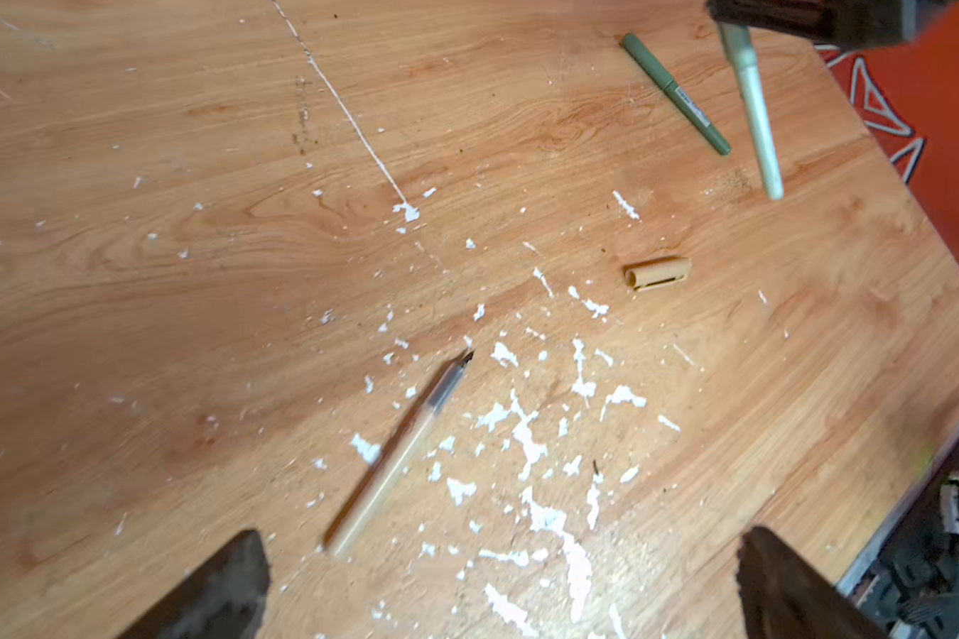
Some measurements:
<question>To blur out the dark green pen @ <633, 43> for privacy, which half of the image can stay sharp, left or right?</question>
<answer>left</answer>
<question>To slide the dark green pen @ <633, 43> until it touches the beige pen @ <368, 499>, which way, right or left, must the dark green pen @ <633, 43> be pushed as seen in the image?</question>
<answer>left</answer>
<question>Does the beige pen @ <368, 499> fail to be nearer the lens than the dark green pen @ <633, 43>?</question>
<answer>no</answer>
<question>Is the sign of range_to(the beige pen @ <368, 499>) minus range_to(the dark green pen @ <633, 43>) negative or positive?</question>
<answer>negative</answer>
